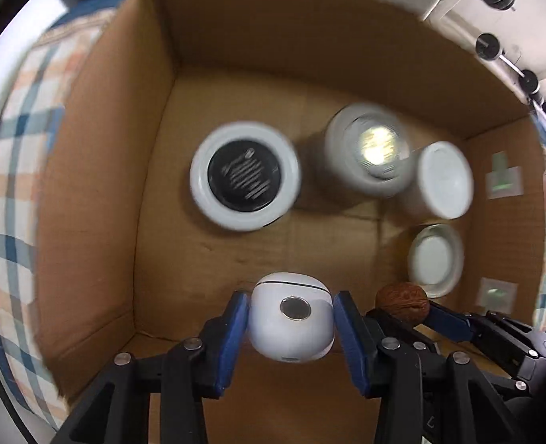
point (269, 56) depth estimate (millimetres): 169
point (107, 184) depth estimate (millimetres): 124
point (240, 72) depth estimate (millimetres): 188
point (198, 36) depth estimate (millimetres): 144
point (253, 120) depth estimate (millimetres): 188
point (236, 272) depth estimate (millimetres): 182
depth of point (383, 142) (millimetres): 145
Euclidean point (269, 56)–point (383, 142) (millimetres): 116
